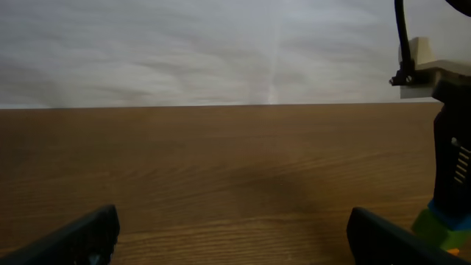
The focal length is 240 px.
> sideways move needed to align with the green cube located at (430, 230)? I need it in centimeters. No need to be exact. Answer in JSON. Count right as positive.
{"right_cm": 19}
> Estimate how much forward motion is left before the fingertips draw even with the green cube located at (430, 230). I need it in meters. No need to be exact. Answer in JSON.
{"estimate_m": 0.10}
